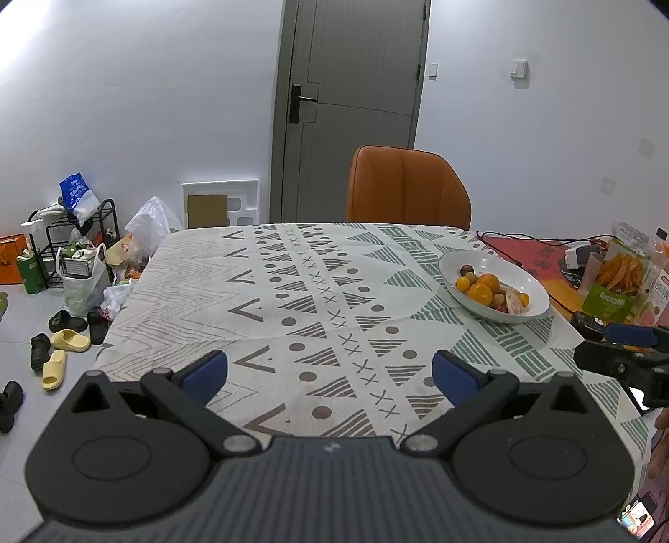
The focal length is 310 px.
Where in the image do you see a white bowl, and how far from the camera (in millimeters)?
(523,278), 495 millimeters

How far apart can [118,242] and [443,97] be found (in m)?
2.042

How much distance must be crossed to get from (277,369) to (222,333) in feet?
0.277

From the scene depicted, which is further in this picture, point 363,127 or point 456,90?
point 363,127

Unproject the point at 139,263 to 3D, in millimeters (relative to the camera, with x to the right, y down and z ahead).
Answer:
(-1126, -89, 1573)

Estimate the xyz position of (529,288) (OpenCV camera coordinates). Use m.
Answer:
(0.354, 0.017, 0.474)

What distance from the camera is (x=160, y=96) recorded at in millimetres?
1321

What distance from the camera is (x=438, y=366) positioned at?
0.439ft

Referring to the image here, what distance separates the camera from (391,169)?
0.939 metres

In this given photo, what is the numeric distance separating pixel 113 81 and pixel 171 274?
1657mm

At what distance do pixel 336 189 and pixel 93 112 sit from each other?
1621 millimetres

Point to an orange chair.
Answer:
(408,188)

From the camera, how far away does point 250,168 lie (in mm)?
1687

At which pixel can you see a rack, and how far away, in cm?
[71, 234], 135.7 cm

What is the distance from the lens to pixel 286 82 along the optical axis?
1.475 metres

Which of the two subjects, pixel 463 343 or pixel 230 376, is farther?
pixel 463 343

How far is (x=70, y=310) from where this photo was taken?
50.77 inches

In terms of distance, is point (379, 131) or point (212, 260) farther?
point (379, 131)

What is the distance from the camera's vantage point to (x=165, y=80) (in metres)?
1.281

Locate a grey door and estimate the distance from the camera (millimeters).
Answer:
[356, 109], 1649 millimeters

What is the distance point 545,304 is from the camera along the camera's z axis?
416mm
